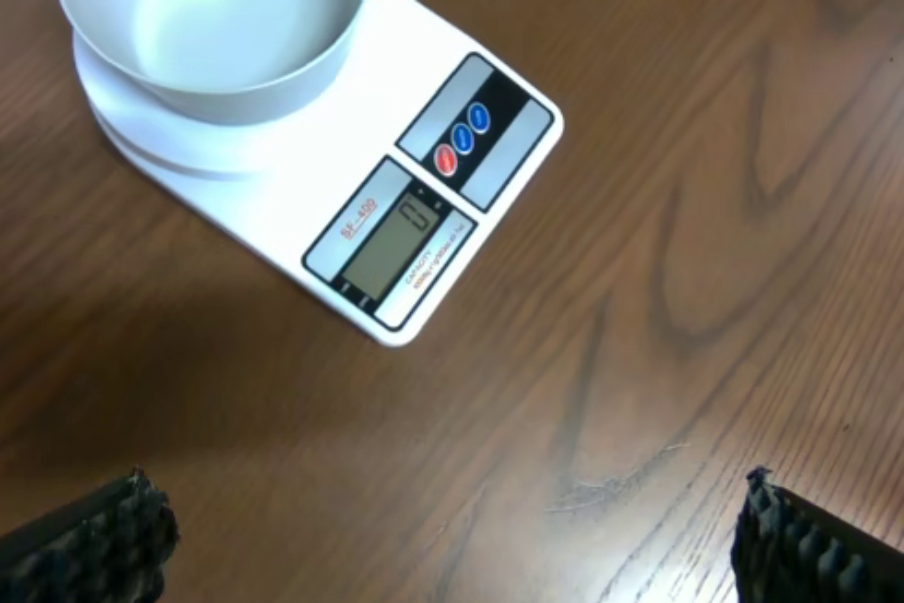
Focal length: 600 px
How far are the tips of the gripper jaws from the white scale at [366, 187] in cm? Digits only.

21.1

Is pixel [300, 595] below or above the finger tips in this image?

below

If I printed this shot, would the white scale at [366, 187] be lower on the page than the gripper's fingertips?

no

